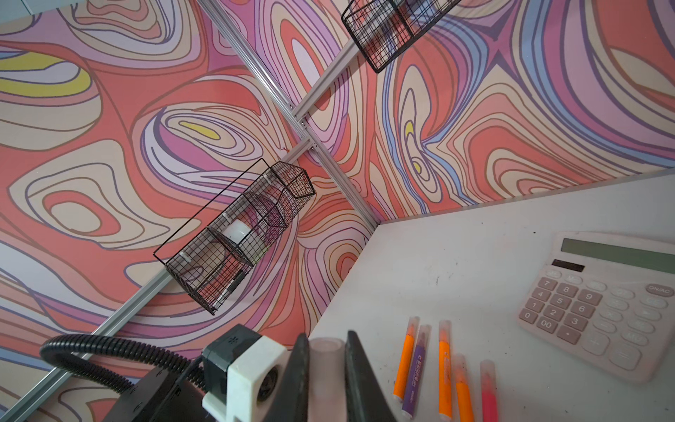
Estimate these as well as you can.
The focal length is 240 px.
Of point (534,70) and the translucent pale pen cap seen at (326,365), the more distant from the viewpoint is point (534,70).
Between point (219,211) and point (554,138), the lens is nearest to point (554,138).
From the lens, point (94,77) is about 54.6 cm away.
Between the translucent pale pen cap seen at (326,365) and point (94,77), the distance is 78.7 cm.
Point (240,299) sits 63.7 cm from the camera.
